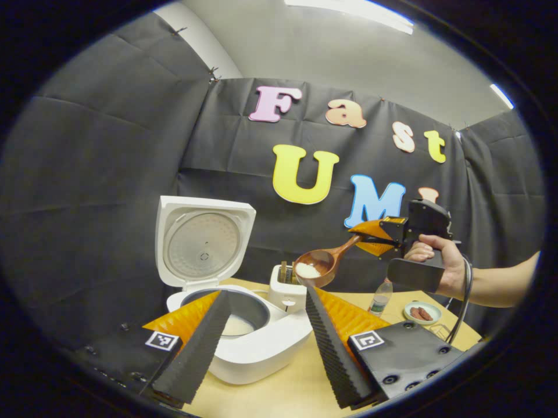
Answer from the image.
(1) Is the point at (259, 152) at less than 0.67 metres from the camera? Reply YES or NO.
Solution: NO
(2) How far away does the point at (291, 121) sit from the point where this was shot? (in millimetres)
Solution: around 980 millimetres
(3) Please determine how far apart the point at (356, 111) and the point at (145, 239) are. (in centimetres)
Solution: around 144.6 centimetres
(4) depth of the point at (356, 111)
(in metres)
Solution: around 0.968 metres
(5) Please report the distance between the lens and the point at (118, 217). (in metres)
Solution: around 0.539 metres
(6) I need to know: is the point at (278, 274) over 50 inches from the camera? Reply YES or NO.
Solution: NO
